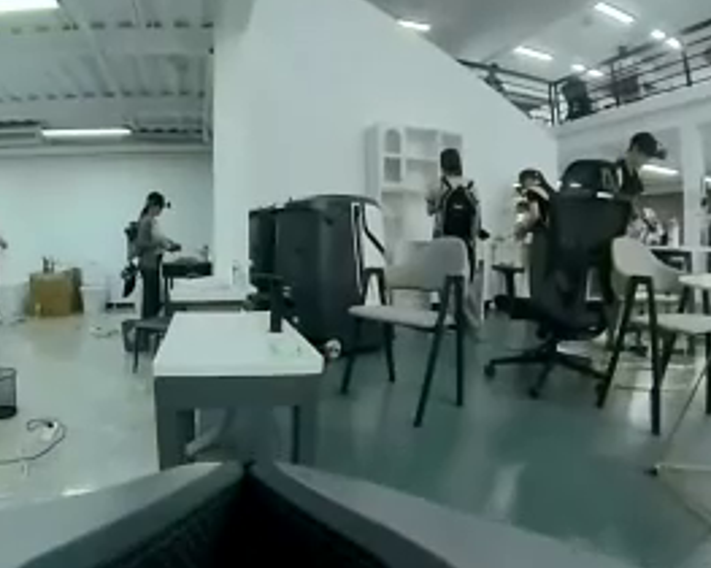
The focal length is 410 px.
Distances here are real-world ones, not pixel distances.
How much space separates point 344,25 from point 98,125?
2.994 m

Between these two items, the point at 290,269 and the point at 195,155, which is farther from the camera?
the point at 195,155

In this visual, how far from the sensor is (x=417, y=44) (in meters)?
3.941

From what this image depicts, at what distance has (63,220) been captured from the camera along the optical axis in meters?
4.108

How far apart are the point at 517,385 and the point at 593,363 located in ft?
1.574

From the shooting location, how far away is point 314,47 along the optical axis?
342.3cm

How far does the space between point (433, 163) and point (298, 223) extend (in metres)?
1.953

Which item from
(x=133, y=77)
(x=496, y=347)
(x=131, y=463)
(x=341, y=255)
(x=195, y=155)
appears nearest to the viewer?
(x=131, y=463)

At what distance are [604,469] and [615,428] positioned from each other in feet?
1.223

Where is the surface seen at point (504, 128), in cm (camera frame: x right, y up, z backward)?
(170.9, 169.0, -445.0)

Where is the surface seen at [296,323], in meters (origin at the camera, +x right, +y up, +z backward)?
(-0.383, -0.260, -2.672)

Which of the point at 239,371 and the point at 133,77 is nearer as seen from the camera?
the point at 239,371

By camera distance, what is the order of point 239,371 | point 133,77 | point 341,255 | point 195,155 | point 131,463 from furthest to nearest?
point 195,155, point 133,77, point 341,255, point 131,463, point 239,371

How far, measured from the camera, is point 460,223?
123.25 inches

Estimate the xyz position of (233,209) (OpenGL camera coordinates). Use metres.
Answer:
(-0.835, 0.522, -2.725)

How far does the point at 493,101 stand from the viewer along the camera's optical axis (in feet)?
14.399

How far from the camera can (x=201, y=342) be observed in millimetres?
1098

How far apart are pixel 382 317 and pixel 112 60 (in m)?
3.489

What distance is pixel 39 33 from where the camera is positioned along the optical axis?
228.1cm

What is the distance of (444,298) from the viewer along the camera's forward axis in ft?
5.582

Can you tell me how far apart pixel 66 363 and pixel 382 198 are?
317.3 centimetres

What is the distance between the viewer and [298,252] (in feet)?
8.623

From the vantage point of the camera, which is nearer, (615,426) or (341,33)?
(615,426)
